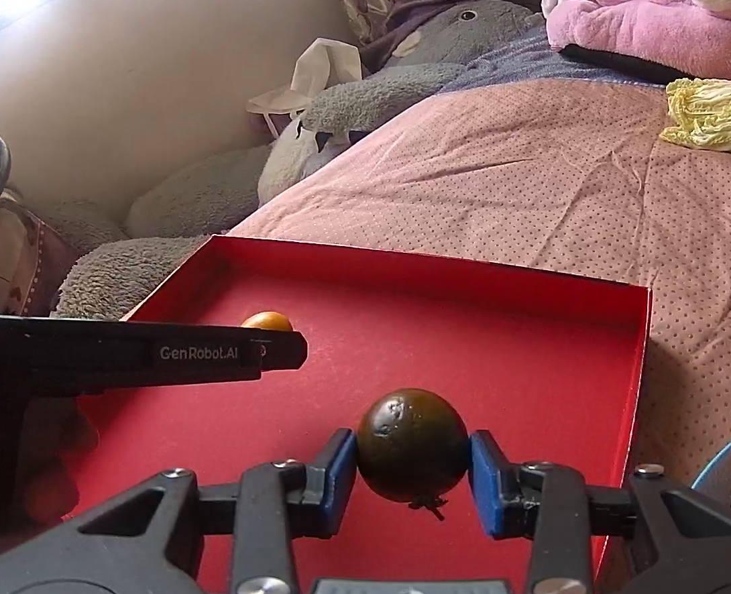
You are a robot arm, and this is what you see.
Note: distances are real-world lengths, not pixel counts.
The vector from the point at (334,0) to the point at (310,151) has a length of eight hundred nine millimetres.
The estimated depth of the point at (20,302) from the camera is seven hundred seventy-four millimetres.
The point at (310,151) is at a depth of nine hundred sixty-three millimetres.
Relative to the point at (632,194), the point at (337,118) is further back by five hundred fifty-three millimetres.
